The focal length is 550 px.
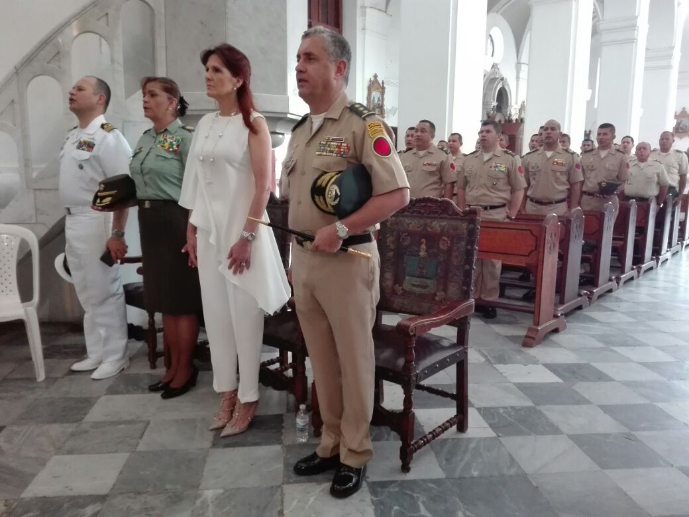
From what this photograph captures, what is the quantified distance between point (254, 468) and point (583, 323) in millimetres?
3332

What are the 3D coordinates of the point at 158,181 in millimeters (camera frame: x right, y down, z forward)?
(-918, -378, 2729)

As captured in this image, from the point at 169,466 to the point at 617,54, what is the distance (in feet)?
38.2

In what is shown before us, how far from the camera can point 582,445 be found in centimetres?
246

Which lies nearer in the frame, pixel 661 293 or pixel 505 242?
pixel 505 242

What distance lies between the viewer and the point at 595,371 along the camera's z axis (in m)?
3.43

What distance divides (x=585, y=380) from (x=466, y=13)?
15.0 ft

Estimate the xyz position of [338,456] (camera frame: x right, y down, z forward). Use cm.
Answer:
(-2, 78, 218)

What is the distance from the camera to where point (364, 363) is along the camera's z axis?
195 centimetres

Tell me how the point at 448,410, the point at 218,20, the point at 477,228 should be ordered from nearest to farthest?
the point at 477,228 → the point at 448,410 → the point at 218,20

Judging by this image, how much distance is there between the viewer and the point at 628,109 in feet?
36.0

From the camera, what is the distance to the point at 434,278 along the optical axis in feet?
8.11

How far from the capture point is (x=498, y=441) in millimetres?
2480

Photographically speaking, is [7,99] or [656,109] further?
[656,109]

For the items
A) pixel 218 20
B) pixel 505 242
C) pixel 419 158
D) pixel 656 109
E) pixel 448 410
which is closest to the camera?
pixel 448 410

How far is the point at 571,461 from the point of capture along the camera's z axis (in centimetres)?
232

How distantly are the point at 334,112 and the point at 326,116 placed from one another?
0.03 meters

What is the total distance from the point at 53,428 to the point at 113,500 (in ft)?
2.50

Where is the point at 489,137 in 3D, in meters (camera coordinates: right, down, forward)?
(1.31, -1.09, 4.98)

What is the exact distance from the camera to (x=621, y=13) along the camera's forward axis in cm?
1080

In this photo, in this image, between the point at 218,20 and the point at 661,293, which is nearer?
the point at 218,20

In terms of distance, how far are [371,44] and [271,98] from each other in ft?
30.8

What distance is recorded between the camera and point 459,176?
210 inches
